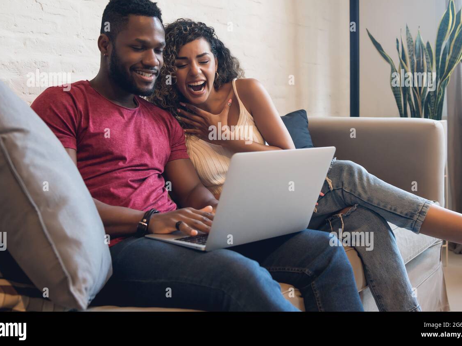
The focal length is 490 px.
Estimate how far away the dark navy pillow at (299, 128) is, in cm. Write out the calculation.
Endpoints: (293, 111), (301, 148)
Real span ≈ 17.0 cm
Span in pixels = √((301 − 293)² + (148 − 111)²) = 38 px
Distance from the camera = focal length × real span ÷ span in pixels = 490 × 17.0 ÷ 38 = 219.2 cm
